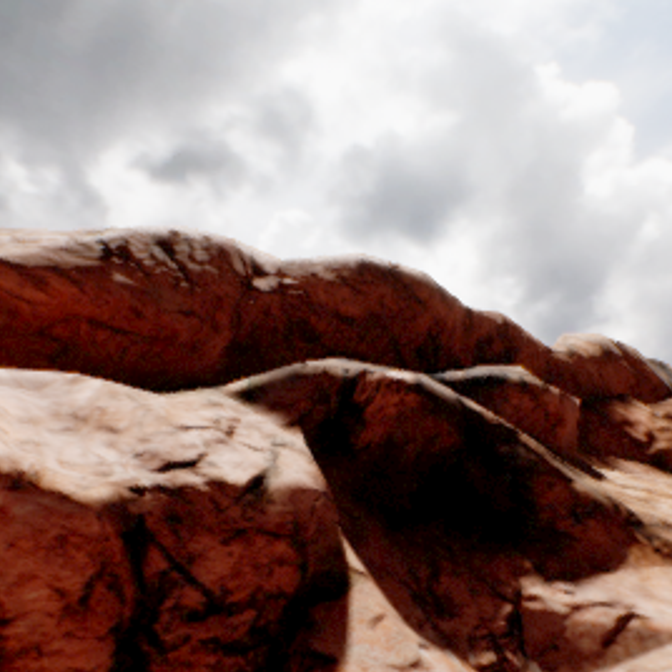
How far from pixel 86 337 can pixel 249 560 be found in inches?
431

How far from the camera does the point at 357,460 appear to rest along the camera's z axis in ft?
67.1

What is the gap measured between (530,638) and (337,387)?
321 inches

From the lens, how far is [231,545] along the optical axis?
15475 mm

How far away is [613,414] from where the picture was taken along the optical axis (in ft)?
102

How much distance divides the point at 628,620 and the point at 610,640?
724 millimetres

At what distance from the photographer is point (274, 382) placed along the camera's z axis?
72.4ft

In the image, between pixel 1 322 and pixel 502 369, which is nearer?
pixel 1 322

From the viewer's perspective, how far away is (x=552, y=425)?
86.3ft

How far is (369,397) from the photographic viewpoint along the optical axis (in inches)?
812

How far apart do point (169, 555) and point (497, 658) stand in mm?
6900

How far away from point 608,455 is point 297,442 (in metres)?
14.9

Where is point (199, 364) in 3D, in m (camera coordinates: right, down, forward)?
(-4.25, 1.06, 25.43)

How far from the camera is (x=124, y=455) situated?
16465 mm

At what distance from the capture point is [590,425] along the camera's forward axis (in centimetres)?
3052

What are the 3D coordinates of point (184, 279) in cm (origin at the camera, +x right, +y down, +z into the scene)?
(-468, -154, 2573)

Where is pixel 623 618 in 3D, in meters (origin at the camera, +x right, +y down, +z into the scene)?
(6.45, 6.31, 17.01)

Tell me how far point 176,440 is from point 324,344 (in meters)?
9.62

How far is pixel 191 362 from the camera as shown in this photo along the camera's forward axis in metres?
25.4
